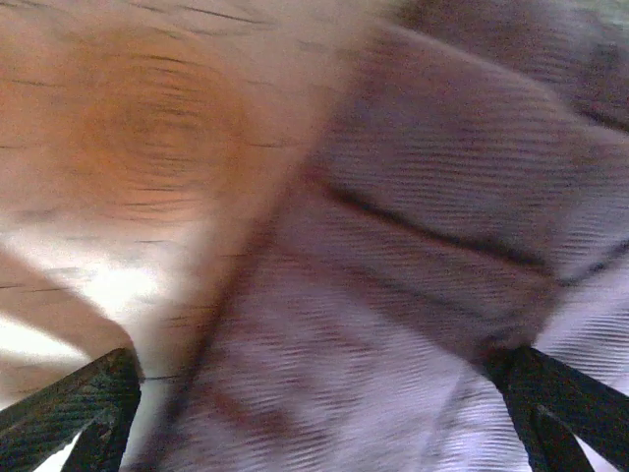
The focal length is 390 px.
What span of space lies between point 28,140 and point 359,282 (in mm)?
77

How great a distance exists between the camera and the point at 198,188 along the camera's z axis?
8.4cm

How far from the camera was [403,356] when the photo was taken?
109mm

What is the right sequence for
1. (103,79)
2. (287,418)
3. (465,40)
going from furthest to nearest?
(287,418) → (465,40) → (103,79)

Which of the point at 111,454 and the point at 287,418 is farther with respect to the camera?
the point at 287,418

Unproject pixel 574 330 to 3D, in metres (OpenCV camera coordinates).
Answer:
(0.073, 0.027, 0.107)

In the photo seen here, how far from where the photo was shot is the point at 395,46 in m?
0.087

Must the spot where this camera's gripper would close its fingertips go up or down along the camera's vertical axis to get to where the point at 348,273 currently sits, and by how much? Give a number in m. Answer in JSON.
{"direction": "up", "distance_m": 0.023}

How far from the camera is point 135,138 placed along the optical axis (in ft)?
0.245

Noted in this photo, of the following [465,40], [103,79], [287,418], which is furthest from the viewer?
[287,418]

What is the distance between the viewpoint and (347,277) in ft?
0.333

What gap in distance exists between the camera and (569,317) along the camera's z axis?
0.347 feet

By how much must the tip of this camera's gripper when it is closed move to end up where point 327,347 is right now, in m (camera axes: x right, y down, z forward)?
(0.002, -0.002, 0.010)

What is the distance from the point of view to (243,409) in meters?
0.108

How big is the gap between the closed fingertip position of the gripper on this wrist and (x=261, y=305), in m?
0.022

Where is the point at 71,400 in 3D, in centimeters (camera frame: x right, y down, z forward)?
(-4.6, 3.1, 7.1)

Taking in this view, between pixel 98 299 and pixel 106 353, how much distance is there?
1.3 centimetres

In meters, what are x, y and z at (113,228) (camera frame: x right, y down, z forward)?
(-0.042, -0.001, 0.080)

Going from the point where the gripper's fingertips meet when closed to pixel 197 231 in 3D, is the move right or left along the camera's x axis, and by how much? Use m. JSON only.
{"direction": "left", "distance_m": 0.029}

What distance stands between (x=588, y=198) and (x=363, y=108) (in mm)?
64

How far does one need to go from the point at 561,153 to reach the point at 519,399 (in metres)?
0.061

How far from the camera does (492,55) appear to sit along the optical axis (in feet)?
0.296

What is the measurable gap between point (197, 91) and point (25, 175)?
35mm

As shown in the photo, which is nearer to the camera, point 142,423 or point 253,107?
point 253,107

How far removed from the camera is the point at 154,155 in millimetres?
78

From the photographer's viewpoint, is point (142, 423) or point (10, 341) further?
point (142, 423)
